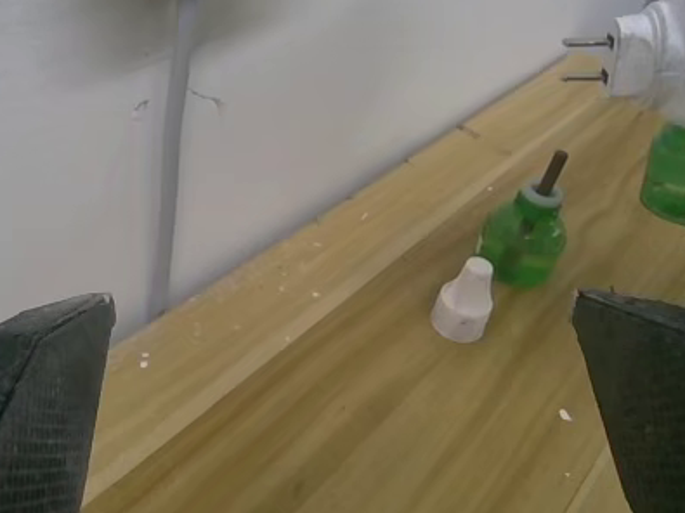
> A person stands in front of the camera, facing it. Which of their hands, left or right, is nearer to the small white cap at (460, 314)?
Left
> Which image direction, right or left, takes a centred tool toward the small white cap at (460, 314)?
Right
